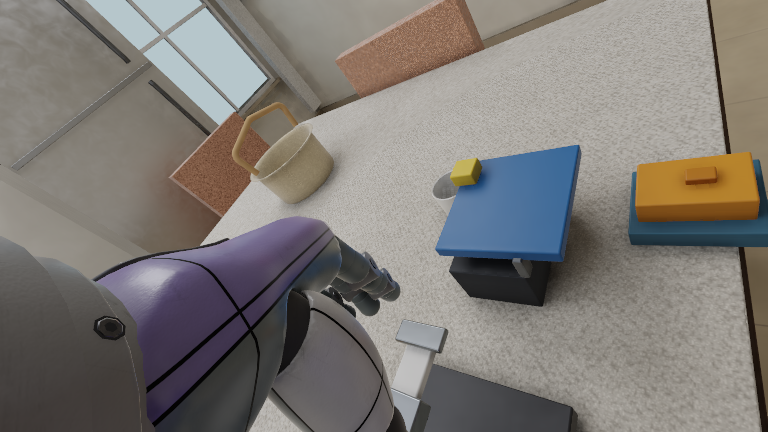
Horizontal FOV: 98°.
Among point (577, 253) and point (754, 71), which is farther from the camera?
point (754, 71)

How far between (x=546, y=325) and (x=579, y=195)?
183mm

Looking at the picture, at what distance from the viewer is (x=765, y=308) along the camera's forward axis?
31.86 inches

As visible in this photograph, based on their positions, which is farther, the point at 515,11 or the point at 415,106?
the point at 515,11

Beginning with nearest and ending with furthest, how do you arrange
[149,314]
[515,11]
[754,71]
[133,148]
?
[149,314], [754,71], [133,148], [515,11]

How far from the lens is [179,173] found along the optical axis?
62.19 inches

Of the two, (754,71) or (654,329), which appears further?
(754,71)

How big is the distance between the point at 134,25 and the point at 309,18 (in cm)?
136.0

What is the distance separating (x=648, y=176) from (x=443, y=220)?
27.4 centimetres

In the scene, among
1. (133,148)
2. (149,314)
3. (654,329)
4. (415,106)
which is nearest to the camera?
(149,314)

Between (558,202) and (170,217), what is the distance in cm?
198.6

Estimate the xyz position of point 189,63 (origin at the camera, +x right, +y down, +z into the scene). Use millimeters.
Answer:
(-1651, -1295, 2846)

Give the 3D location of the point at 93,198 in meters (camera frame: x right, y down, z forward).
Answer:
(-1.368, -0.082, 1.578)

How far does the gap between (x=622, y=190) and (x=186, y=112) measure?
201.6 cm

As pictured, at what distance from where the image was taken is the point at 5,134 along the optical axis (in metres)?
1.382

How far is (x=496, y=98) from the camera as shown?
0.698m

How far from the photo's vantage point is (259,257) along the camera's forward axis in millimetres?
85

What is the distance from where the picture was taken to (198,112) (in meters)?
1.931

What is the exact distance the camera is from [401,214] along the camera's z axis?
2.056 feet

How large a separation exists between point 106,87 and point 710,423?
224.6 centimetres

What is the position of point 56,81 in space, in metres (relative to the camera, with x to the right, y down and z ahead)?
(-1.466, -0.602, 1.500)

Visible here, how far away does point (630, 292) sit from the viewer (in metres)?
0.332

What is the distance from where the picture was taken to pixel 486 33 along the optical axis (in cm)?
249.8
